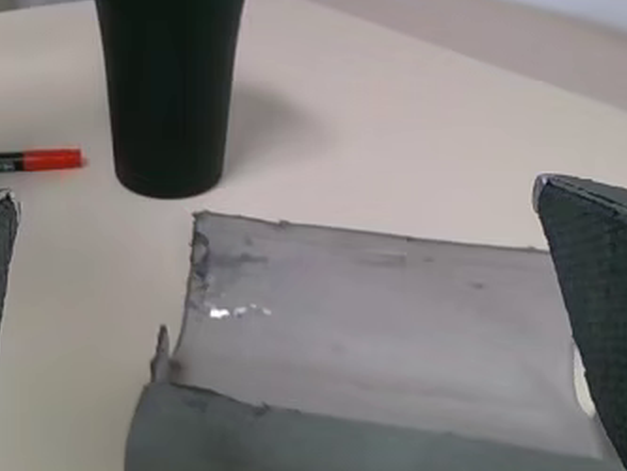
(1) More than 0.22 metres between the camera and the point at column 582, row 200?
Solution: no
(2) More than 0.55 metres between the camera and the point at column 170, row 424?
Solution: no
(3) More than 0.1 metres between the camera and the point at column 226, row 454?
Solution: yes
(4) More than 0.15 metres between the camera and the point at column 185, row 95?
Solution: yes
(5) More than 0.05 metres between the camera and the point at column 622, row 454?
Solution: yes
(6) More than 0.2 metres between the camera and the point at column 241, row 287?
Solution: yes
